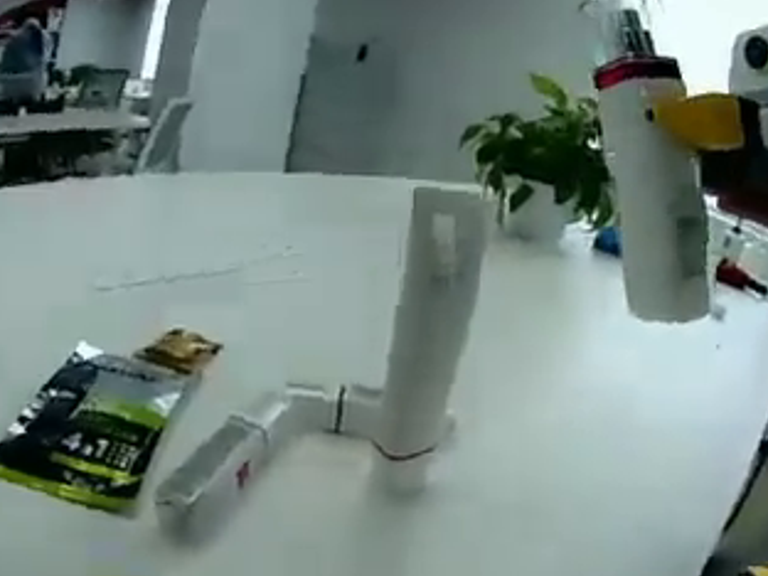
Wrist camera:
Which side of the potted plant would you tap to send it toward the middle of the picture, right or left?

Right.

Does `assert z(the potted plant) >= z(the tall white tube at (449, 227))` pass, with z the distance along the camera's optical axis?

Yes.

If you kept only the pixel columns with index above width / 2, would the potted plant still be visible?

Yes.

